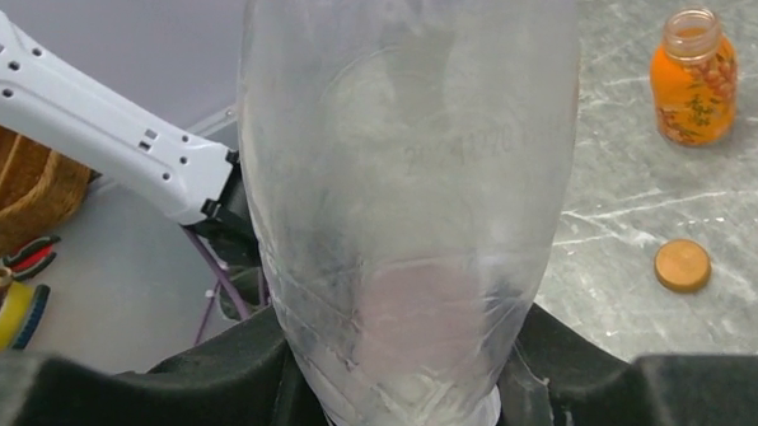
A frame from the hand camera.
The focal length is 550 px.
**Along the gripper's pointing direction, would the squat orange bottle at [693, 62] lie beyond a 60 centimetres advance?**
no

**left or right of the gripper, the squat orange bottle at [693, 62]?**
It's right for the squat orange bottle at [693, 62].

